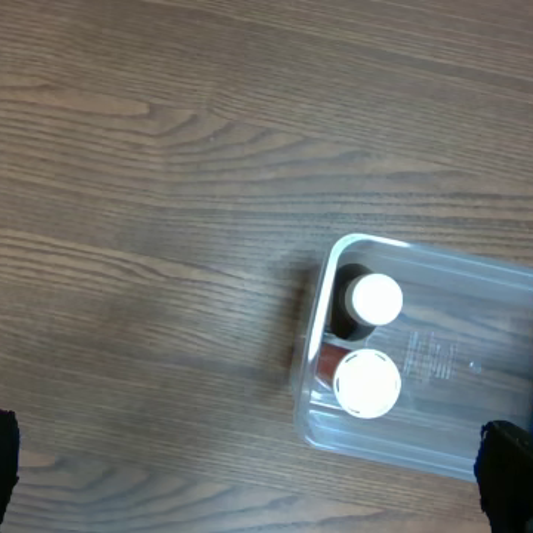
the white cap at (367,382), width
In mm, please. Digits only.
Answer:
34
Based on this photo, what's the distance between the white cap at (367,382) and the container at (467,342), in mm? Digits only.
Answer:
196
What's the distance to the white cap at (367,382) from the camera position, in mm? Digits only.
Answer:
240
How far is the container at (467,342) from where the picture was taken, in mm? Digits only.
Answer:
394
